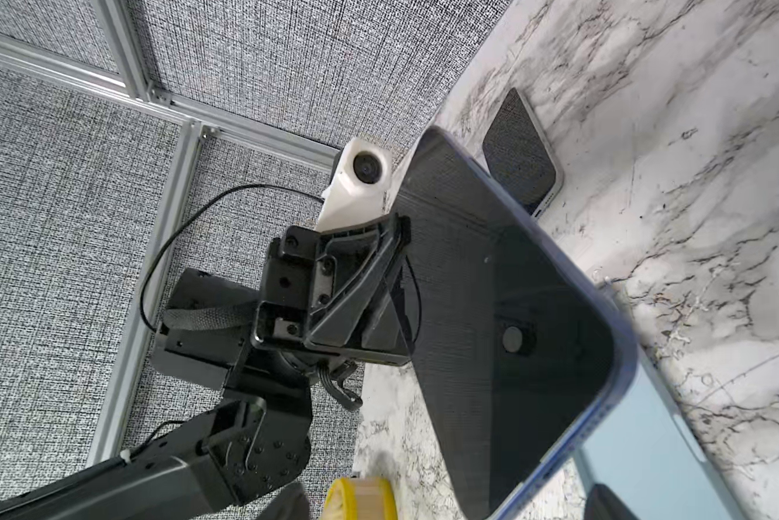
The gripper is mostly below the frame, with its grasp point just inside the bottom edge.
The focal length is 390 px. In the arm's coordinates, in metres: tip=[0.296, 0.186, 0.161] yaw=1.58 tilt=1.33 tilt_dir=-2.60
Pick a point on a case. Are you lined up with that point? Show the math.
Case: at (667, 462)
Spot straight below the gripper: (495, 508)
Offset right in the image ~ -0.047 m (as if seen from straight overhead; perspective puts the point's pixel right of the landing spot)
Offset up in the image ~ 0.021 m
Image right, in the arm's axes = (cos(yaw), sin(yaw)) = (cos(1.58), sin(1.58)) = (-0.009, 1.000)
Image up, in the arm's axes = (-sin(yaw), cos(yaw)) = (-1.000, -0.009)
Move = offset right * image right + offset up * image up = -0.047 * (-0.009, 1.000) + 0.021 * (-1.000, -0.009) = (-0.021, -0.047) m
Goal = tip + move = (0.296, 0.186) + (-0.021, -0.047) = (0.275, 0.139) m
Distance to move = sqrt((-0.021)**2 + (-0.047)**2) = 0.051 m
Lined up (within 0.02 m)? 0.051 >= 0.02, so no
